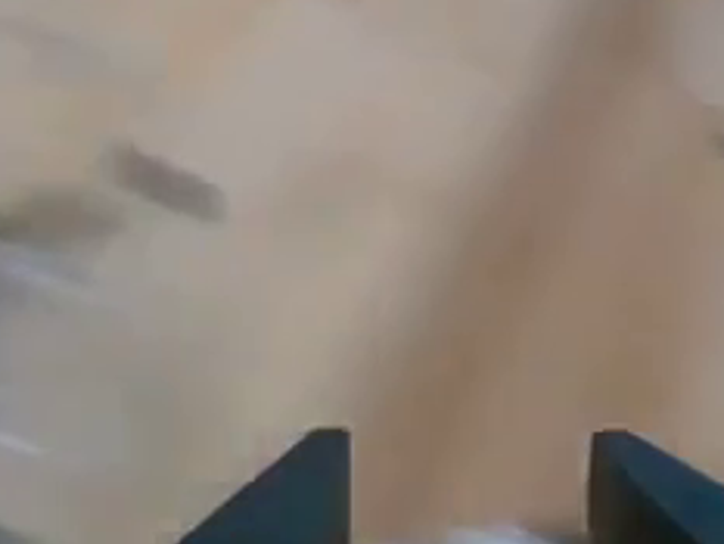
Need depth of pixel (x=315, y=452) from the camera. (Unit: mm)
approx. 99 mm

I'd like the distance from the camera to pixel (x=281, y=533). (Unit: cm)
approx. 7.8 cm

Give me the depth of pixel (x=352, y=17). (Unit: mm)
approx. 380 mm

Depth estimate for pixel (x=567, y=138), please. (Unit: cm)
approx. 35.8 cm

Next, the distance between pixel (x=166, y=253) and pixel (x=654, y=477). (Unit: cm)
approx. 22.3 cm

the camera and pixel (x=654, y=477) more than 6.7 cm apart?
yes

